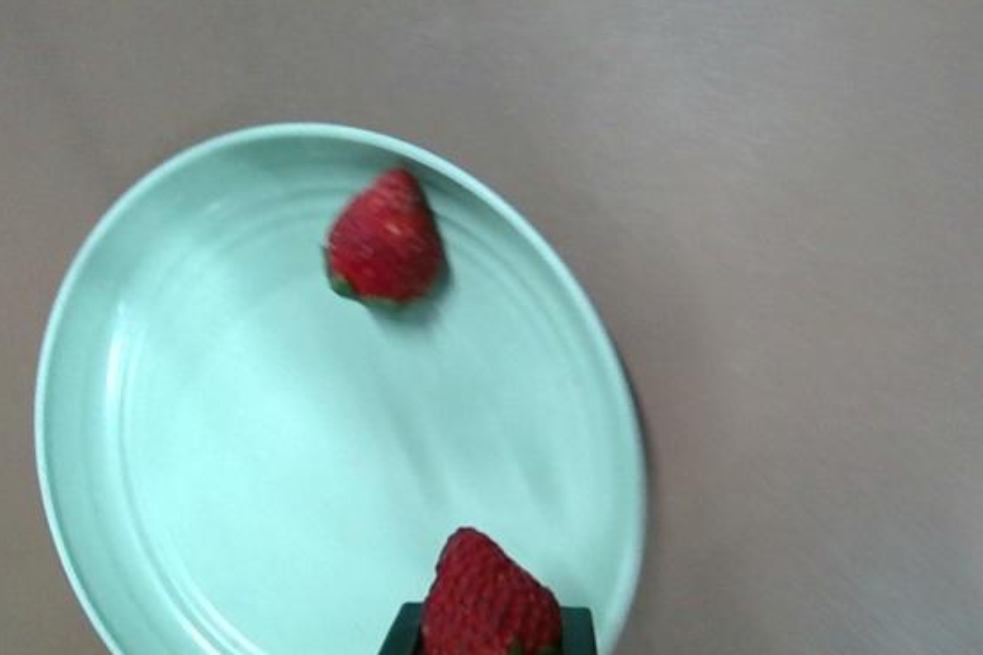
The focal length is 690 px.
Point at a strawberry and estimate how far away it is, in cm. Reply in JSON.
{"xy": [488, 627], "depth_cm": 13.6}
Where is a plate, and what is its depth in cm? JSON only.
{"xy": [178, 563], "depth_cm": 24.0}
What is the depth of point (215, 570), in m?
0.239
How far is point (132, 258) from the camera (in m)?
0.213
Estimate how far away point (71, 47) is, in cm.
22.9
